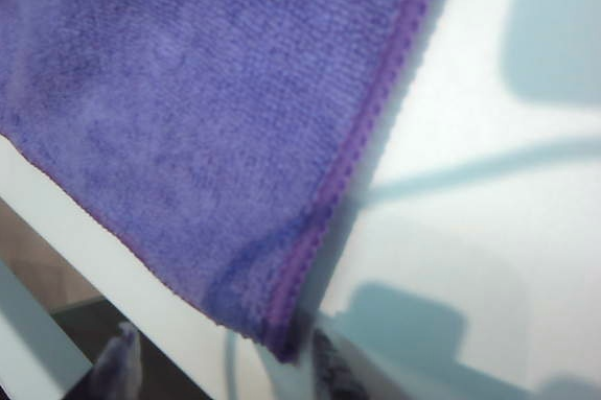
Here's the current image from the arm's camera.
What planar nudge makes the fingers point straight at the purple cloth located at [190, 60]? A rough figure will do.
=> 1 centimetre to the left / 4 centimetres up
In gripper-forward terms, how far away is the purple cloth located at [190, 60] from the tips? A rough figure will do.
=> approx. 6 centimetres
